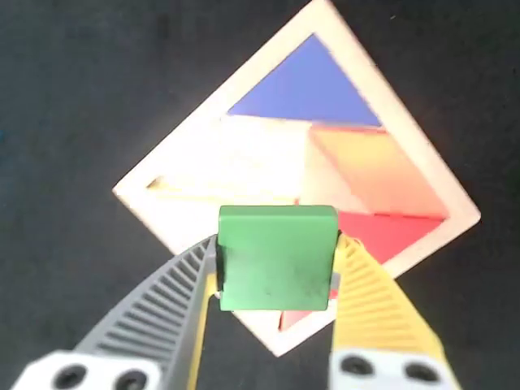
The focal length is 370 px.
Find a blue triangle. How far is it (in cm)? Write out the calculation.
Location: (307, 88)
Endpoints: (304, 120), (311, 36)
Size in pixels = sqrt((311 - 304)^2 + (120 - 36)^2) = 84 px
Actual size ≈ 3.3 cm
Depth = focal length * actual size / size in pixels = 370 * 3.3 / 84 = 14.5 cm
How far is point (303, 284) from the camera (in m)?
0.125
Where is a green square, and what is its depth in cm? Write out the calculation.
Location: (277, 248)
Endpoints: (222, 257), (332, 257)
Size in pixels = 332 - 222 = 110 px
Actual size ≈ 3.7 cm
Depth = focal length * actual size / size in pixels = 370 * 3.7 / 110 = 12.4 cm
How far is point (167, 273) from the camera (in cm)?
10.6
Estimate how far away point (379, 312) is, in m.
0.091
